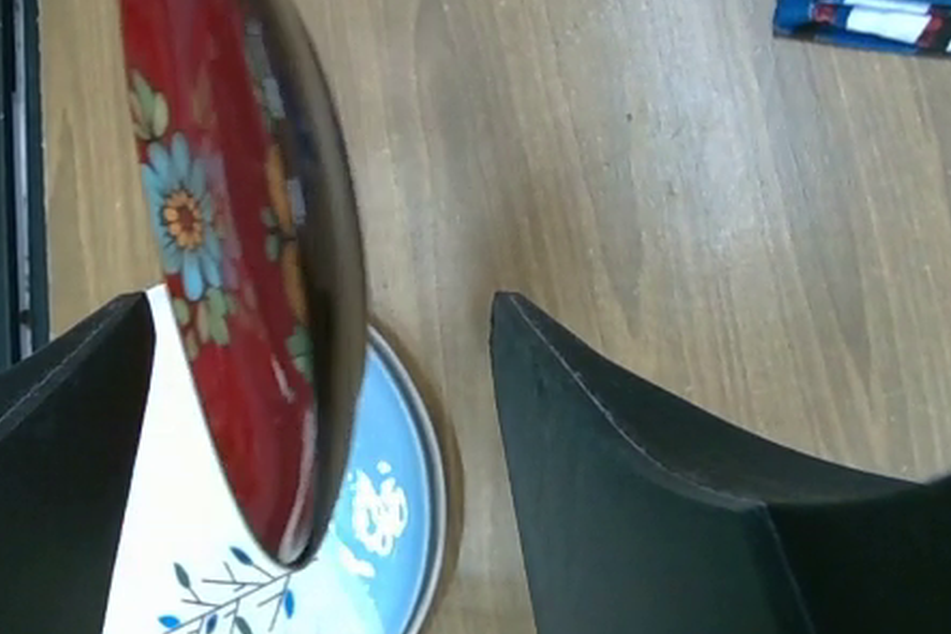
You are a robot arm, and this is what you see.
Quick sanity check: is the large pale blue-cream plate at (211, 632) closer than 0.19 m to the end effector tips? no
